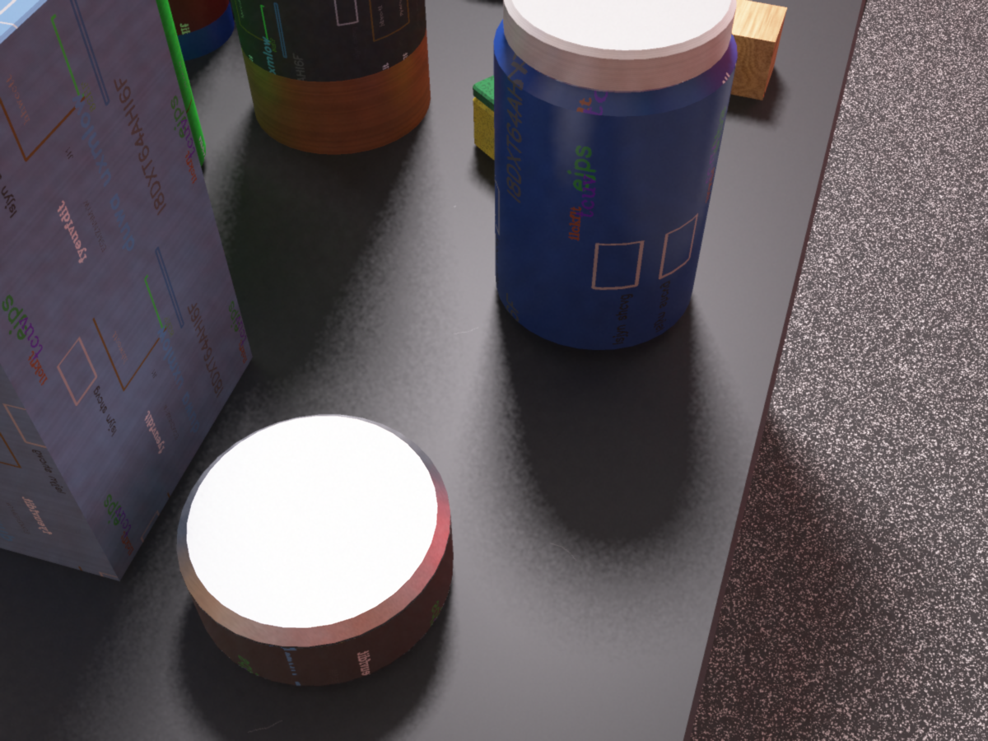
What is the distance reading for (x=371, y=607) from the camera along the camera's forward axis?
30.6 cm

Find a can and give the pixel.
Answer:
(318, 549)

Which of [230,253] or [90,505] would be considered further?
[230,253]

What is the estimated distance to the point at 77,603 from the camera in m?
0.35

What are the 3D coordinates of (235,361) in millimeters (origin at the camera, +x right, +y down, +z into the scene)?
(-98, -3, 401)

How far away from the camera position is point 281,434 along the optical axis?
1.139 ft

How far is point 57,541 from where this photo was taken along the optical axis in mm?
341

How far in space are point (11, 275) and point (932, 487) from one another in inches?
52.12

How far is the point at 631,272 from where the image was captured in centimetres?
37.9

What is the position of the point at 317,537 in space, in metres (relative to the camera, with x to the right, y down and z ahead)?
(-0.054, 0.051, 0.321)

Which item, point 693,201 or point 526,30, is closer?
point 526,30

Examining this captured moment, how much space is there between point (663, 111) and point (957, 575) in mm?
1143

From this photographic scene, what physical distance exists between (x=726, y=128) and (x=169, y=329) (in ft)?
0.96

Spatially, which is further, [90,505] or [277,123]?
[277,123]

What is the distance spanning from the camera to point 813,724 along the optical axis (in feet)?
3.85

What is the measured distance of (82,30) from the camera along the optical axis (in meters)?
0.27

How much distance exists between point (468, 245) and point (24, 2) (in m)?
0.23

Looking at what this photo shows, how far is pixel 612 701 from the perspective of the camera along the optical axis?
1.060ft
